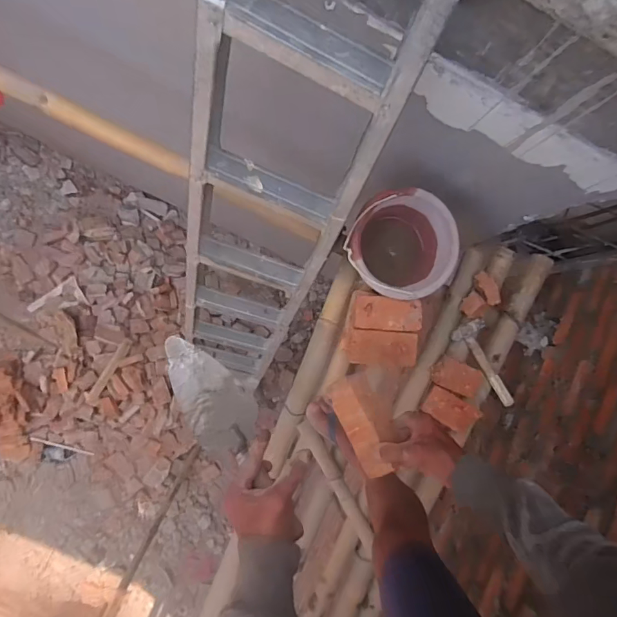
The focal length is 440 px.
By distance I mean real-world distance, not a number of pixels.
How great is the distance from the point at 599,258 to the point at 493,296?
0.992 feet

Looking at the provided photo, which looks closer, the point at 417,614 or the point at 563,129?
the point at 417,614

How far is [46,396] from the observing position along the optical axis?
2.56 meters

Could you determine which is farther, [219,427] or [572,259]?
[572,259]

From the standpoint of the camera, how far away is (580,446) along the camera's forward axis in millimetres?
921

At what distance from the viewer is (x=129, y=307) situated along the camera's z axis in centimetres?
276.1

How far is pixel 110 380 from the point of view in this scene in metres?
2.59

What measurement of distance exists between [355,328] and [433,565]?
0.52 metres

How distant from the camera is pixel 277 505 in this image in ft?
1.52

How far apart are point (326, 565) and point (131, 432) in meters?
1.91

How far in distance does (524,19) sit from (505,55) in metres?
0.07

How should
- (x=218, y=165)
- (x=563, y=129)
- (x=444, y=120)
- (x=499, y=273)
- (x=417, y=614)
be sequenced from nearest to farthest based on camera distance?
1. (x=417, y=614)
2. (x=563, y=129)
3. (x=444, y=120)
4. (x=218, y=165)
5. (x=499, y=273)

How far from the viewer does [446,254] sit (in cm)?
99.4

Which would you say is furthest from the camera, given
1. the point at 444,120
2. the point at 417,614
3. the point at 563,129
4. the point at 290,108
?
the point at 290,108

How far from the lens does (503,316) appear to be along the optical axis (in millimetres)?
1146

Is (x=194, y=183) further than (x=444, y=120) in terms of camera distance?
Yes

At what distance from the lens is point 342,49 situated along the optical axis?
62.3cm

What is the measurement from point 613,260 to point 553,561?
86.0cm

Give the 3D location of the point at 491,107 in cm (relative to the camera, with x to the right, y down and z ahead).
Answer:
(30.8, -33.7, 72.9)

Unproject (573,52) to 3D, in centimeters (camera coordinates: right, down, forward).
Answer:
(34.6, -33.3, 56.2)

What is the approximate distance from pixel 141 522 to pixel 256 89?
2.39m

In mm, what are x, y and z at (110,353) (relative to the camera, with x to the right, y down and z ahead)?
(-1141, 263, 2617)

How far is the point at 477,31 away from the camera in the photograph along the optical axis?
1.997 ft
